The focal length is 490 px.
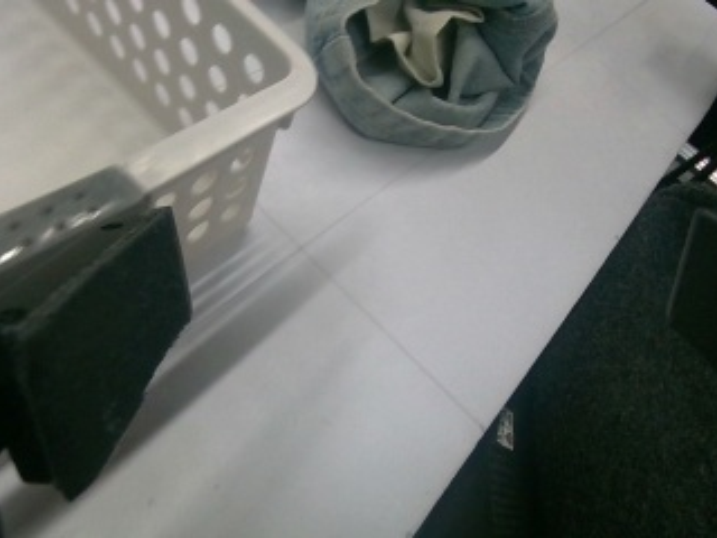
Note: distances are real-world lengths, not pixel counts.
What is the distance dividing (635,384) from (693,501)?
0.174 ft

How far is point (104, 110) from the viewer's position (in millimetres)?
217

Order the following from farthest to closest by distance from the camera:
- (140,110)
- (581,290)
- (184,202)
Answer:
1. (581,290)
2. (140,110)
3. (184,202)

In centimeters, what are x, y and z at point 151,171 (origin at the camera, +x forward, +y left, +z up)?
(11.0, 4.5, 2.1)

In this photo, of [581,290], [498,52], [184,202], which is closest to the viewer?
[184,202]

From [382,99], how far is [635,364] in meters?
0.176

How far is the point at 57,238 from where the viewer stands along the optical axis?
0.096 meters

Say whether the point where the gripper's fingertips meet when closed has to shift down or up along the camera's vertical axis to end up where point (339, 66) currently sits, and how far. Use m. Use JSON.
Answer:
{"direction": "up", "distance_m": 0.087}

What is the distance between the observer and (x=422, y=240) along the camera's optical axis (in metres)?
0.230

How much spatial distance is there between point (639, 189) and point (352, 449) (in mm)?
250

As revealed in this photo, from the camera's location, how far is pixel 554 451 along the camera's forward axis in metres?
0.221

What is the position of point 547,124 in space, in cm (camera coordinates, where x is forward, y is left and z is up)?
(30.5, -12.3, 9.4)

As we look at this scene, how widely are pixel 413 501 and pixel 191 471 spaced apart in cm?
7.6

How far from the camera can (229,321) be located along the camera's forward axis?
187mm

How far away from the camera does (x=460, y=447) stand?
186 millimetres

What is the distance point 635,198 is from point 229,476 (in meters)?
0.276

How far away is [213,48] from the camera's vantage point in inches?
6.45

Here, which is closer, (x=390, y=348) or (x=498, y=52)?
(x=390, y=348)

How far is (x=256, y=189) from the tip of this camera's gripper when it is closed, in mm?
96

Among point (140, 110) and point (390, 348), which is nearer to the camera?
point (390, 348)

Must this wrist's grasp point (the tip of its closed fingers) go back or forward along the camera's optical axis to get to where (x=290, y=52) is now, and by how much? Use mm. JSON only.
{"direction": "forward", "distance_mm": 36}

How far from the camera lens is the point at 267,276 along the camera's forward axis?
7.89 inches

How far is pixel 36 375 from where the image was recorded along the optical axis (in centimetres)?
5.6

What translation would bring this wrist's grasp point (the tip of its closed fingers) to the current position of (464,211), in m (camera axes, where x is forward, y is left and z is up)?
(0.140, -0.041, 0.025)

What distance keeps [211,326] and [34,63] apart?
143 mm

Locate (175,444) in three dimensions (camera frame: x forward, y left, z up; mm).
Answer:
(162, 59, -57)

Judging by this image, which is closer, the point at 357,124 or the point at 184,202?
the point at 184,202
